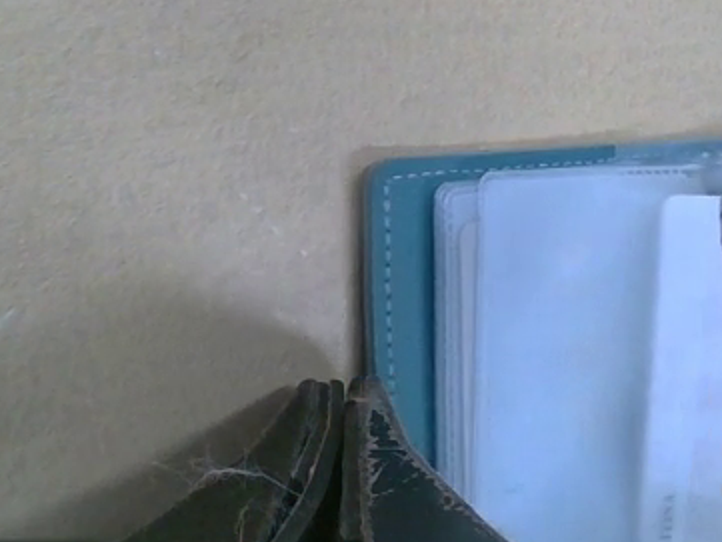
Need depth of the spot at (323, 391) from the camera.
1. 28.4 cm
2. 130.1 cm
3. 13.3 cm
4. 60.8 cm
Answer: 3.
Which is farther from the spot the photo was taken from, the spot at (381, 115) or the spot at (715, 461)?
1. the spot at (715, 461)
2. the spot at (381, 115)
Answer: 1.
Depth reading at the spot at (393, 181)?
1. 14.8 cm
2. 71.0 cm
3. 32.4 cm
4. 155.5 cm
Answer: 1.
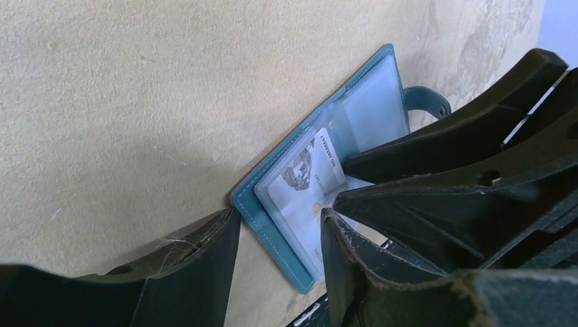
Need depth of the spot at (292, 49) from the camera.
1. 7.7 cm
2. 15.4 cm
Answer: 2.
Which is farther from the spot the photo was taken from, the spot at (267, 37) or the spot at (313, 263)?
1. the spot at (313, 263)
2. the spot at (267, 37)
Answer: 1.
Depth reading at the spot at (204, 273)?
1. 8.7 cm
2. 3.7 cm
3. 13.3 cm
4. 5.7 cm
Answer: 1.
